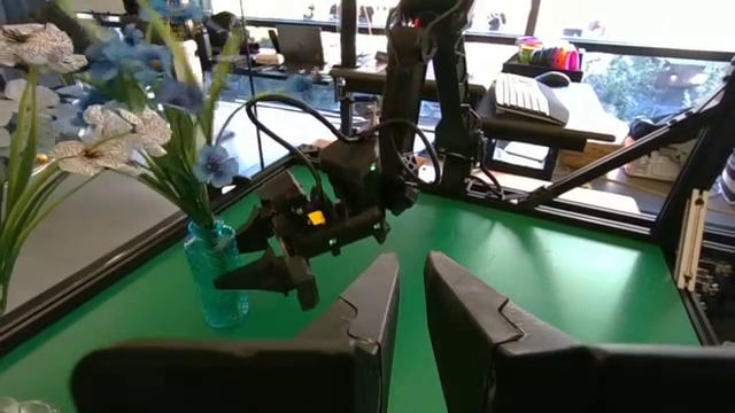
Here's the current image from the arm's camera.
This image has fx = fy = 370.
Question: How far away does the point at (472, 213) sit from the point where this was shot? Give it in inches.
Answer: It's about 27.6 in away.

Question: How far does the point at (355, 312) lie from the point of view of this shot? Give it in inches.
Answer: I'd estimate 2.7 in.

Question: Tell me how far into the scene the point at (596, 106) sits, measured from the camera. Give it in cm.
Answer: 116.3 cm from the camera.

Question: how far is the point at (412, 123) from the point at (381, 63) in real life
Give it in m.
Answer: My estimate is 0.850 m.

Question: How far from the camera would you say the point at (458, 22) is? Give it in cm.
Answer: 43.1 cm, roughly.

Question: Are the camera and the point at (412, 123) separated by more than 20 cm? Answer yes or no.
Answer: yes

